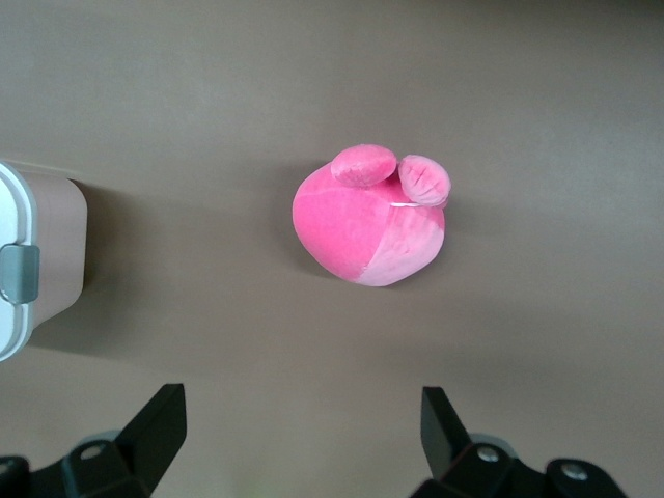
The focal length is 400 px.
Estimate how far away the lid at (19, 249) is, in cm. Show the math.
Actual size ≈ 19.8 cm
Edge pixels: (19, 174), (19, 349)
Size in the image = 349 - 174 = 175 px
Depth = focal length * actual size / size in the image = 400 * 19.8 / 175 = 45.3 cm
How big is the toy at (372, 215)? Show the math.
Actual size ≈ 18.0 cm
Edge pixels: (294, 196), (444, 233)
Size in the image = sqrt((444 - 294)^2 + (233 - 196)^2) = 154 px
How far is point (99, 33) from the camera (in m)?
0.53
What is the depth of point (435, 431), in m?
0.13
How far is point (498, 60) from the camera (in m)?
0.52
